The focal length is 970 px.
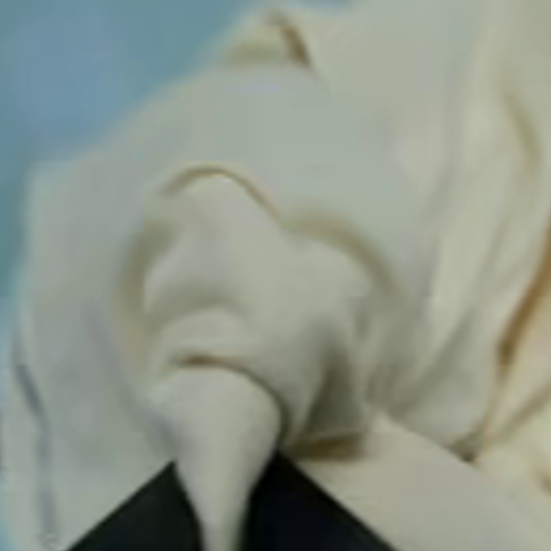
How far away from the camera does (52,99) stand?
318 millimetres

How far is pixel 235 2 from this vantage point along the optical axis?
30.9cm

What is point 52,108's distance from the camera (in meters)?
0.318

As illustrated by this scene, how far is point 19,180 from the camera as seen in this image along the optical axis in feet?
1.065

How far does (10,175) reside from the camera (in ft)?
1.066

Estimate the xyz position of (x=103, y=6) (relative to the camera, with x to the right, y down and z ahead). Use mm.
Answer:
(-56, -88, 316)

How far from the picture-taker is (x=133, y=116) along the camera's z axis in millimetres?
315

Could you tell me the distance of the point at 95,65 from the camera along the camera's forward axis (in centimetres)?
31.5

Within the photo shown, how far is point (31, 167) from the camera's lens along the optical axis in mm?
323

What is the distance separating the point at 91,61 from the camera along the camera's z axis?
31.6 cm
